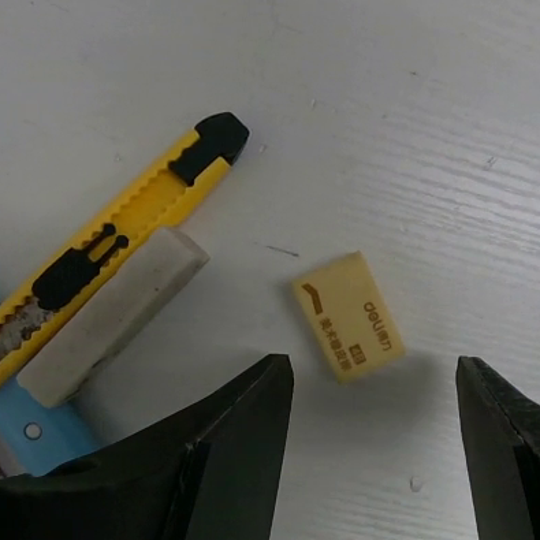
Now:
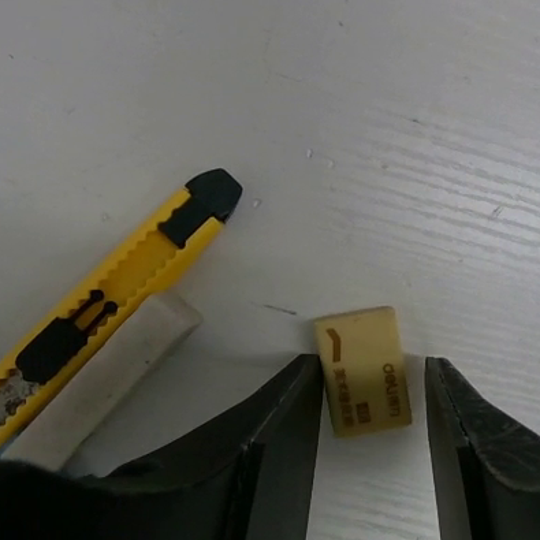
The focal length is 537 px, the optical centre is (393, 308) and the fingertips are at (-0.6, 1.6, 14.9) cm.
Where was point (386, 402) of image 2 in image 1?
[376, 339]
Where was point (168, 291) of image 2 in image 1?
[177, 228]
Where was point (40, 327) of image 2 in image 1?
[55, 256]
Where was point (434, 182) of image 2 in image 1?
[430, 132]
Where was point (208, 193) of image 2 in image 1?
[216, 135]
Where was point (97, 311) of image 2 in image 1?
[109, 244]
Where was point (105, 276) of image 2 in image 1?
[118, 211]
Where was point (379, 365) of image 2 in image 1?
[362, 306]
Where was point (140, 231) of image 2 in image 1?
[151, 169]
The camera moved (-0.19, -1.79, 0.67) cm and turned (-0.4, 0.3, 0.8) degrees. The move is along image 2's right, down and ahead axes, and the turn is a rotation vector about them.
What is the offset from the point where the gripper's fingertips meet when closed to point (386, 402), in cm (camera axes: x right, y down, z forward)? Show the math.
In image 1: (376, 339)
Lens distortion: small
Corrected for the turn = (376, 339) rotated by (0.4, -0.3, -0.8) degrees = (374, 335)
Disparity in y = 335 - 402 = -67 px
Pixels from centre = 335 - 308 = 27 px
Depth = (focal length * move down - pixels from centre * move ahead) / disparity = (537 * (-1.79) - 27 * 0.67) / (-67) = (-961.23 - 18.09) / (-67) = -979.32 / (-67) = 14.6 cm
Right of the camera = (x - centre x) * depth / focal length = (386 - 393) * 14.6 / 537 = -0.2 cm
Down from the camera = (y - centre y) * depth / focal length = (402 - 308) * 14.6 / 537 = 2.6 cm
From the fingertips = (right, down, depth) - fingertips = (-0.2, 2.6, 14.6) - (-0.6, 1.6, 14.9) = (0.4, 1.0, -0.3) cm
Would closing now pinch that exact spot? yes
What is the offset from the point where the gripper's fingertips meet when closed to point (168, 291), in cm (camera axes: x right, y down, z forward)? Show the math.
In image 1: (177, 228)
Lens distortion: small
Corrected for the turn = (177, 228) rotated by (0.4, -0.3, -0.8) degrees = (172, 227)
Disparity in y = 227 - 291 = -64 px
Pixels from centre = 227 - 308 = -81 px
Depth = (focal length * move down - pixels from centre * move ahead) / disparity = (537 * (-1.79) - (-81) * 0.67) / (-64) = (-961.23 - (-54.27)) / (-64) = -906.96 / (-64) = 14.2 cm
Right of the camera = (x - centre x) * depth / focal length = (168 - 393) * 14.2 / 537 = -5.9 cm
Down from the camera = (y - centre y) * depth / focal length = (291 - 308) * 14.2 / 537 = -0.4 cm
From the fingertips = (right, down, depth) - fingertips = (-5.9, -0.4, 14.2) - (-0.6, 1.6, 14.9) = (-5.3, -2.0, -0.7) cm
Would closing now pinch that exact spot? no
